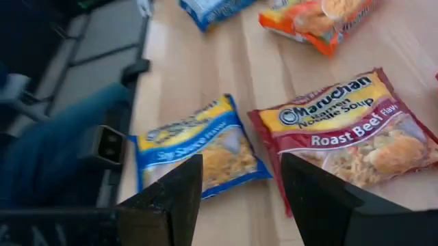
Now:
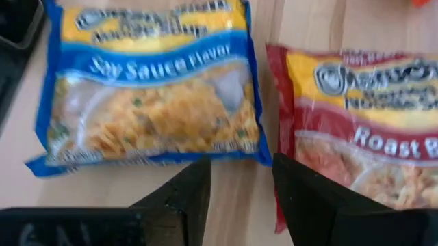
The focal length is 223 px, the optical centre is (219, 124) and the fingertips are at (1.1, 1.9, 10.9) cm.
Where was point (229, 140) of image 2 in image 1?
[239, 169]
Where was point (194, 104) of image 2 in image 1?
[214, 157]
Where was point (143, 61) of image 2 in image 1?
[183, 145]
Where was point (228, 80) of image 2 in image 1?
[230, 138]
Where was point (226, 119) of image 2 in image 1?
[234, 158]
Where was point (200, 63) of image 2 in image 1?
[212, 135]
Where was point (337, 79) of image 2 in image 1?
[293, 115]
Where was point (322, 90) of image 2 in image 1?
[285, 124]
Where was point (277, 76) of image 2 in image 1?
[257, 127]
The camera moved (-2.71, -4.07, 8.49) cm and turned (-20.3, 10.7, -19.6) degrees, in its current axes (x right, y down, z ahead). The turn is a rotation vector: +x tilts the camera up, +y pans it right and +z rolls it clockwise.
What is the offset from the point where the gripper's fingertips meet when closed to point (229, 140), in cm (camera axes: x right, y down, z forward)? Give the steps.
Same point in image 1: (239, 169)
Lens distortion: small
Without the rotation = (239, 169) rotated by (20.3, -10.7, 19.6) degrees = (195, 87)
Disparity in y = 87 - 140 = -53 px
Pixels from centre = 87 - 124 = -37 px
Depth = (focal length * move down - pixels from centre * move ahead) / disparity = (223 * (-4.07) - (-37) * 8.49) / (-53) = (-907.61 - (-314.13)) / (-53) = -593.48 / (-53) = 11.2 cm
Right of the camera = (x - centre x) * depth / focal length = (229 - 219) * 11.2 / 223 = 0.5 cm
Down from the camera = (y - centre y) * depth / focal length = (140 - 124) * 11.2 / 223 = 0.8 cm
Offset = (right, down, depth) - fingertips = (0.5, 0.8, 11.2) - (1.1, 1.9, 10.9) = (-0.6, -1.1, 0.3) cm
Would closing now pinch that exact spot? maybe
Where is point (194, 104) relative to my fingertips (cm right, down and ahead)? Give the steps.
Same point in image 1: (214, 157)
Lens distortion: small
Without the rotation = (214, 157) rotated by (20.3, -10.7, 19.6) degrees = (174, 67)
Disparity in y = 67 - 104 = -37 px
Pixels from centre = 67 - 124 = -57 px
Depth = (focal length * move down - pixels from centre * move ahead) / disparity = (223 * (-4.07) - (-57) * 8.49) / (-37) = (-907.61 - (-483.93)) / (-37) = -423.68 / (-37) = 11.5 cm
Right of the camera = (x - centre x) * depth / focal length = (194 - 219) * 11.5 / 223 = -1.3 cm
Down from the camera = (y - centre y) * depth / focal length = (104 - 124) * 11.5 / 223 = -1.0 cm
Offset = (right, down, depth) - fingertips = (-1.3, -1.0, 11.5) - (1.1, 1.9, 10.9) = (-2.4, -2.9, 0.6) cm
Would closing now pinch that exact spot? no
